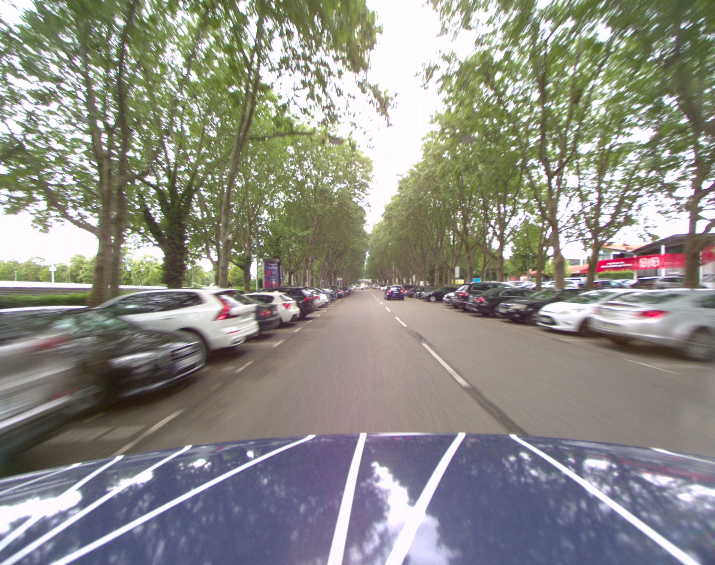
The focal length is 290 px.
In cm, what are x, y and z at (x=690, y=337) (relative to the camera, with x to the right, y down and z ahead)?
(659, 109, 561)

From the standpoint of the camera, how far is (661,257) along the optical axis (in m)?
38.8

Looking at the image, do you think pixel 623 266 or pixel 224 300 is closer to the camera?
pixel 224 300

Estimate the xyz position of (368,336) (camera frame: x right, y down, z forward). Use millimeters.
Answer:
(349, 1735, 9267)

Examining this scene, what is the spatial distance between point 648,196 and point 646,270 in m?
26.0

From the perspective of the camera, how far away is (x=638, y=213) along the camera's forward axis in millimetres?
24998

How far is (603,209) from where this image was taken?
26.3 metres

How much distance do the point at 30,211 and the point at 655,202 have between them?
152 ft

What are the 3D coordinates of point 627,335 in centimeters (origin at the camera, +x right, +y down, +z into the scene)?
(574, 114, 607)

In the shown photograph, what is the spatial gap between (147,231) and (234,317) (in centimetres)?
2481

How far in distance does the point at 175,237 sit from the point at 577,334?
25156mm

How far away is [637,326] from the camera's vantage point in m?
5.96

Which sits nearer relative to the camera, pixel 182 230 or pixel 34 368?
pixel 34 368

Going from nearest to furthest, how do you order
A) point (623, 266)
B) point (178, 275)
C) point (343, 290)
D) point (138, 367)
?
point (138, 367) → point (178, 275) → point (343, 290) → point (623, 266)

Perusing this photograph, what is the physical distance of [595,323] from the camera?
6.90m

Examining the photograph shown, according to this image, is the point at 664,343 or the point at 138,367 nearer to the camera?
the point at 138,367

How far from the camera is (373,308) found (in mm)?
19661

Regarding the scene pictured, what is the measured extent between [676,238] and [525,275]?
34484 millimetres

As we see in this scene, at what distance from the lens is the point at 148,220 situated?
75.8ft

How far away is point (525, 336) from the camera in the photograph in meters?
8.84

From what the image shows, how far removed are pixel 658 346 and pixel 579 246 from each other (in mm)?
32326

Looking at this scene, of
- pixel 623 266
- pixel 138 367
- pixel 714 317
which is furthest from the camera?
pixel 623 266

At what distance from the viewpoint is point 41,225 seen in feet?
73.3
